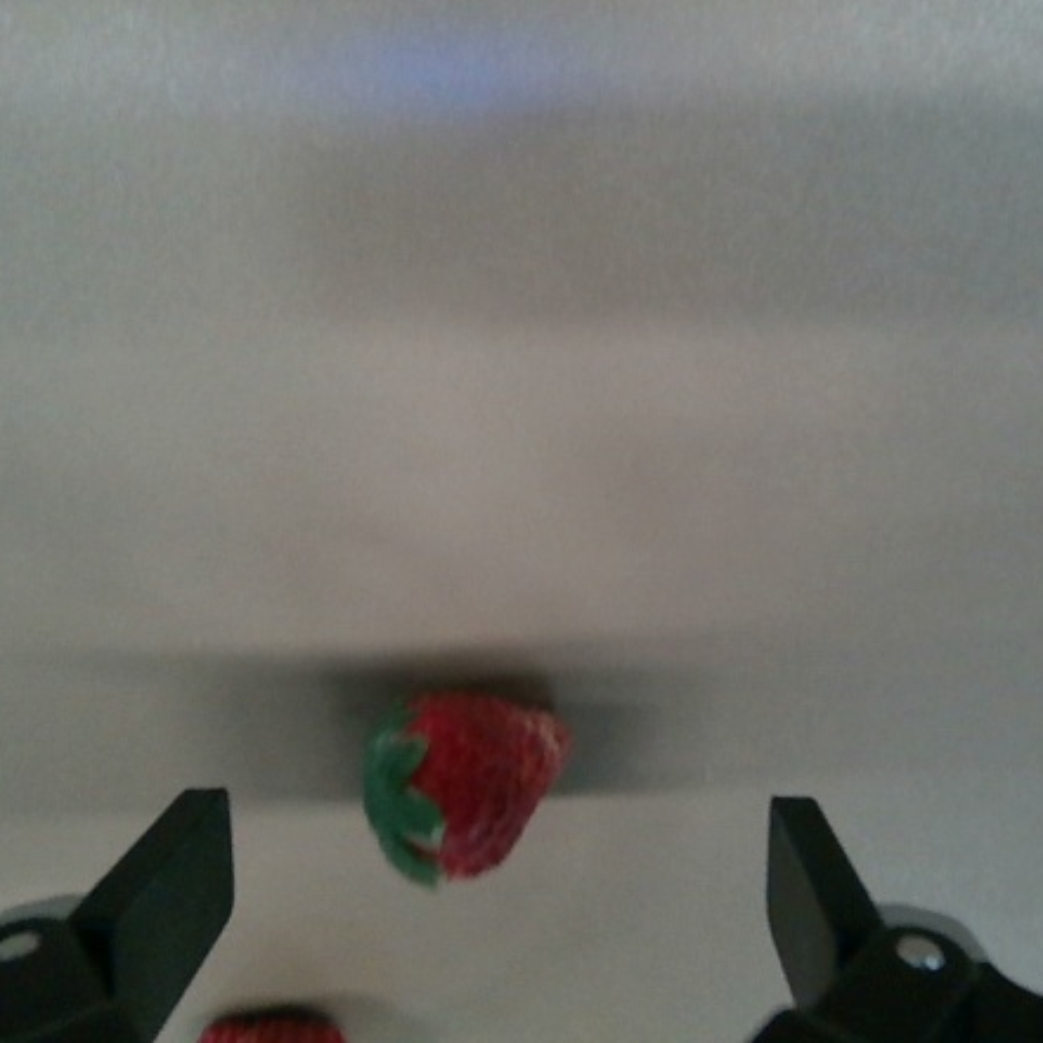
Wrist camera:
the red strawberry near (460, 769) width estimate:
31 mm
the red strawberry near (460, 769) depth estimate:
151 mm
